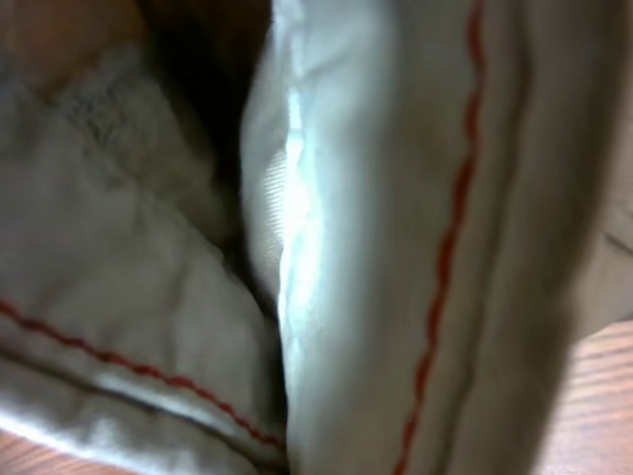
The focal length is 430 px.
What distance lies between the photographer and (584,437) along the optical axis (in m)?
0.269

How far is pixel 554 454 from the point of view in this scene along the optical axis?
0.923 ft

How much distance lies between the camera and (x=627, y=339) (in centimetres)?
23.3

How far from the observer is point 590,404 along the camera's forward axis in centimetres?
25.7
